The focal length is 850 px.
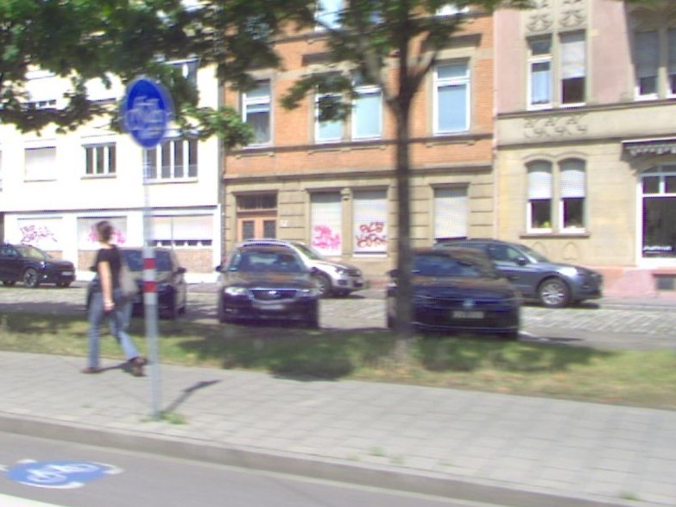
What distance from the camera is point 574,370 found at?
10.2 metres

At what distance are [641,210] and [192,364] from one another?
18031 millimetres

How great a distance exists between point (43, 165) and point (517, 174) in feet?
60.3

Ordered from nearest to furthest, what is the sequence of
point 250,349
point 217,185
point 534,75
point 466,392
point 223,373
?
point 466,392 → point 223,373 → point 250,349 → point 534,75 → point 217,185

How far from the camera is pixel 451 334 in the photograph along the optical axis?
12.7 m

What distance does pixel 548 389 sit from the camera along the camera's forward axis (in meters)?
8.66

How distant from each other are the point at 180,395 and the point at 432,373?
2820mm

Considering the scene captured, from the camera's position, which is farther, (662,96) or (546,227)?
(546,227)

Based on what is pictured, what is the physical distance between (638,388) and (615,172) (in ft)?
55.4

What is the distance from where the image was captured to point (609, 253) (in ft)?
82.2

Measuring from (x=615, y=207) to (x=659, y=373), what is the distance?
15561 mm

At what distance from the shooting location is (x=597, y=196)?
82.6 ft

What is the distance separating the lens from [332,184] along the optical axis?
2835 cm

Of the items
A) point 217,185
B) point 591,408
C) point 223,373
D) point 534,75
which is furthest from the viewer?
point 217,185

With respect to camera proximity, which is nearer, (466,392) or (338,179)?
(466,392)

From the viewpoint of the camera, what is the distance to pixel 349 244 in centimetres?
2822

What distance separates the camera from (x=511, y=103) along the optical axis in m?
26.2

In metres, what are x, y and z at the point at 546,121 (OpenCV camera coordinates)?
(5.88, -3.67, 25.80)

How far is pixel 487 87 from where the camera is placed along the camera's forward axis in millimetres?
26506

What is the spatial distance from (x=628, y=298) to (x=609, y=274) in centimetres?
81

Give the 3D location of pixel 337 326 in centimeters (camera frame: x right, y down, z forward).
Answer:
(-7, 130, 1584)

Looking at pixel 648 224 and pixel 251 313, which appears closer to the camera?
pixel 251 313

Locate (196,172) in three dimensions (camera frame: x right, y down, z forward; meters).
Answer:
(-5.93, -3.24, 34.78)
